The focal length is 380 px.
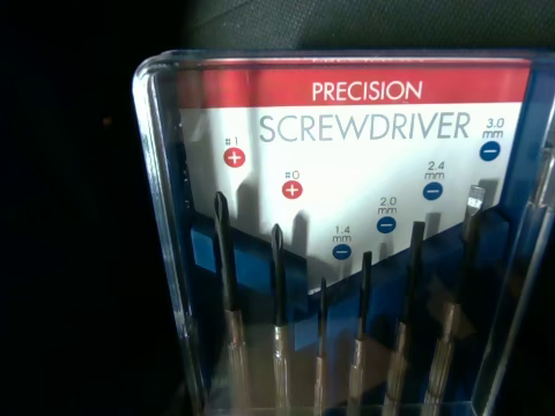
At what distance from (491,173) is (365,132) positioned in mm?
29

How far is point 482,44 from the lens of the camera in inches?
3.03

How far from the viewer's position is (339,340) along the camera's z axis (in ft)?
0.275

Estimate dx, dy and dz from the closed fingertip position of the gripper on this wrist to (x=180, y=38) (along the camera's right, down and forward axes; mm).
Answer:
(-30, -77, 1)

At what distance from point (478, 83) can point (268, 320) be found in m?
0.064

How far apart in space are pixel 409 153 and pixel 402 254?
22 millimetres

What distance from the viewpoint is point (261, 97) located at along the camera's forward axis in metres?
0.068

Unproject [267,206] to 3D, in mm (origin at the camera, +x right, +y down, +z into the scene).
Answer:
(-2, 0, 76)

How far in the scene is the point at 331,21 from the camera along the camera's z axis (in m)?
0.084

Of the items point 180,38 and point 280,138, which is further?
point 180,38

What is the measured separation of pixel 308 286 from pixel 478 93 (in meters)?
0.052

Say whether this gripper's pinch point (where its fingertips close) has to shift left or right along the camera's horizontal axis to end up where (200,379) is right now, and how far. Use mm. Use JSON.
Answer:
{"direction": "left", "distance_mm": 21}

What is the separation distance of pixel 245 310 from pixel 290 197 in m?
0.027

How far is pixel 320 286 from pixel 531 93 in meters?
0.057

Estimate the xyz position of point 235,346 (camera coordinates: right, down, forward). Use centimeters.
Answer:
(-0.9, 3.1, 8.4)

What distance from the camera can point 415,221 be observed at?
0.078 metres

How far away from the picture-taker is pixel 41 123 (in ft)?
0.319

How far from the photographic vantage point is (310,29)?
86mm

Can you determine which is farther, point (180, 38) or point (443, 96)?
point (180, 38)

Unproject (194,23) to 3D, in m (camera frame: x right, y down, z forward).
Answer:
(-0.020, -0.045, 0.093)

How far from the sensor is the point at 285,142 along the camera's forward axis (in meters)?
0.072

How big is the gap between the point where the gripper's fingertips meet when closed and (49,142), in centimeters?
8.2

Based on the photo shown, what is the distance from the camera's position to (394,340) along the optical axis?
0.277 ft
